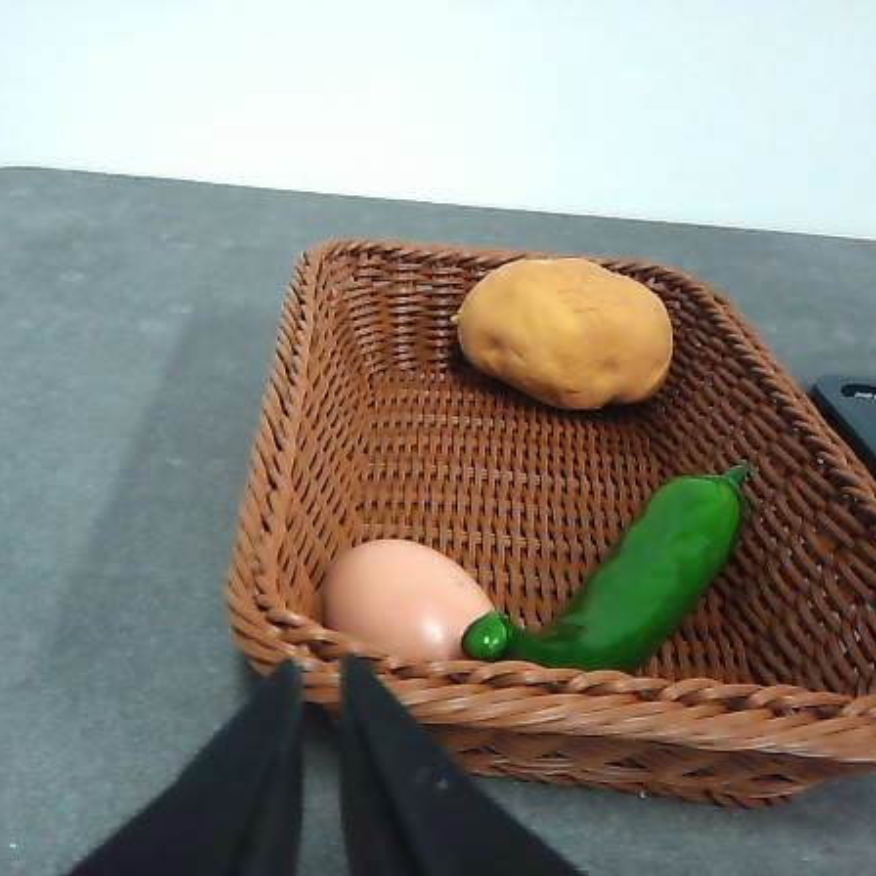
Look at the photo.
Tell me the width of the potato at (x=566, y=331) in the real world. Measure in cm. 6.4 cm
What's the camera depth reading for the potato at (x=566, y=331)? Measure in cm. 37.2 cm
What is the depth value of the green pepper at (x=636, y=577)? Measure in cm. 27.3 cm
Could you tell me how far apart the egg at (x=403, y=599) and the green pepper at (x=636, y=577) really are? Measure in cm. 7.9 cm
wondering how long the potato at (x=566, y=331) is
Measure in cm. 9.2 cm
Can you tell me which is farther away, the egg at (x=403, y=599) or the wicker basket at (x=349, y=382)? The wicker basket
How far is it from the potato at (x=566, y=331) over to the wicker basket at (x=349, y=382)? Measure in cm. 9.4 cm
